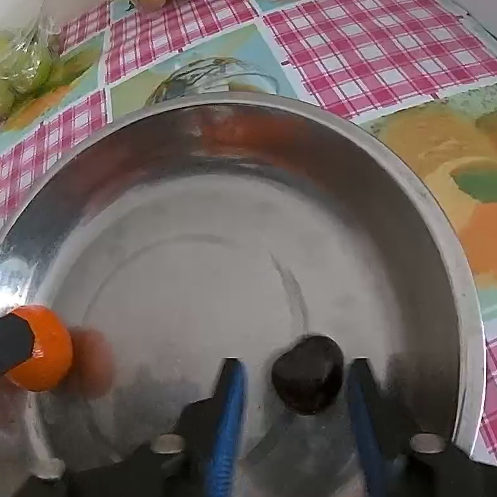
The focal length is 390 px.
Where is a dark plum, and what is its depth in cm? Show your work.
Pixel: (309, 372)
Endpoints: (280, 399), (341, 351)
Span in the image = √((341 - 280)² + (399 - 351)²) = 78 px
Physical span ≈ 2.7 cm
Depth = focal length × physical span / span in the image = 390 × 2.7 / 78 = 13.5 cm
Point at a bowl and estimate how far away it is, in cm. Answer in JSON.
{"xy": [176, 288], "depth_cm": 17.5}
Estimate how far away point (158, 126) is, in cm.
18.1
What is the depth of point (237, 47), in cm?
23.3
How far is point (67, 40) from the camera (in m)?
0.315
